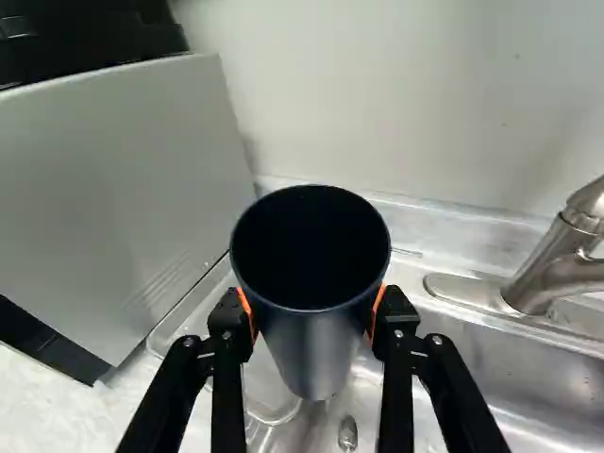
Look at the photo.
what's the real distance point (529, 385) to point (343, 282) Roughly 0.420 metres
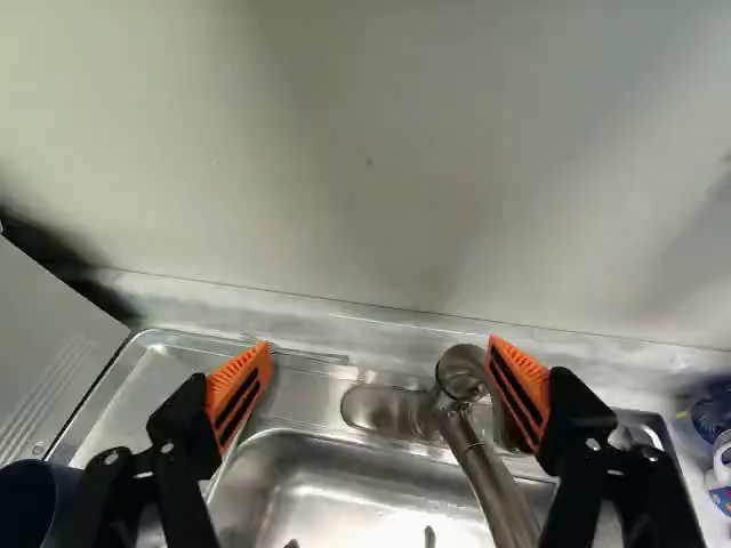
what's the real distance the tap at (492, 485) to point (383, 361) Roughly 0.250 metres
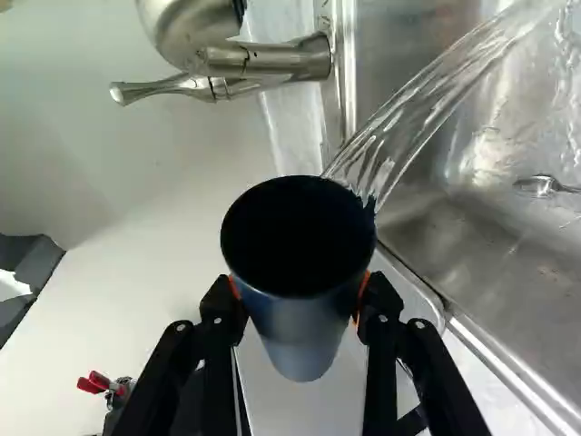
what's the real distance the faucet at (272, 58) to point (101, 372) Roughly 0.844 metres
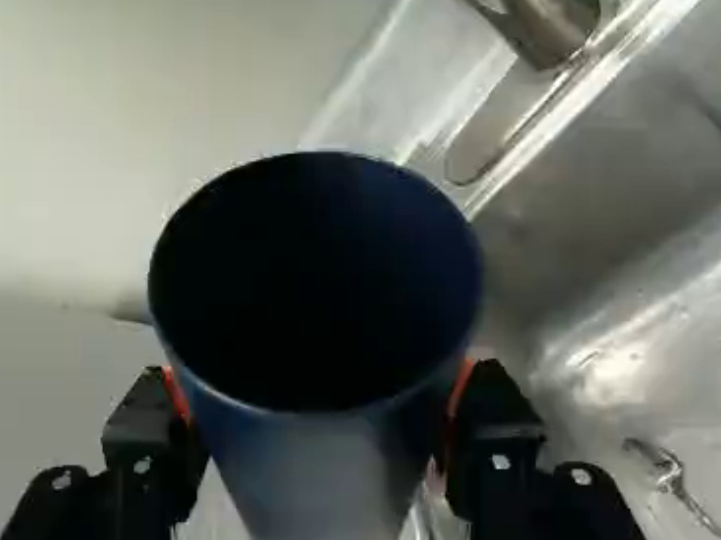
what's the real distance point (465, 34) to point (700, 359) Roughly 0.339 metres
